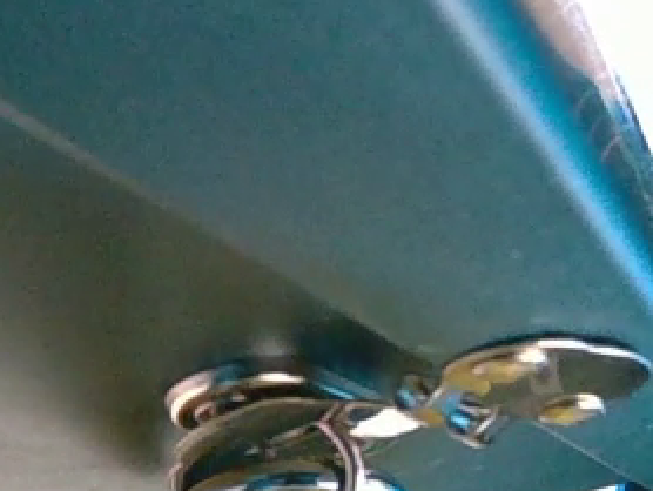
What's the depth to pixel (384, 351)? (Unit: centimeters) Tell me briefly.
7.8 centimeters.

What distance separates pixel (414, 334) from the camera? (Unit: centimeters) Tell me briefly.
Maybe 7.3 centimeters.

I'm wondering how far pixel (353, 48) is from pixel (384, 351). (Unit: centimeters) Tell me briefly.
approx 4.0 centimeters

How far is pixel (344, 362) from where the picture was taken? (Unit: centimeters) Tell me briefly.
Approximately 7.9 centimeters.

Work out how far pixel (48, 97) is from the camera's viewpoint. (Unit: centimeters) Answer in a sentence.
It's roughly 4.3 centimeters from the lens.

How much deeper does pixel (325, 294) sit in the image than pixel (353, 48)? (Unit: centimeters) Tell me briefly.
Roughly 2.3 centimeters farther from the camera.

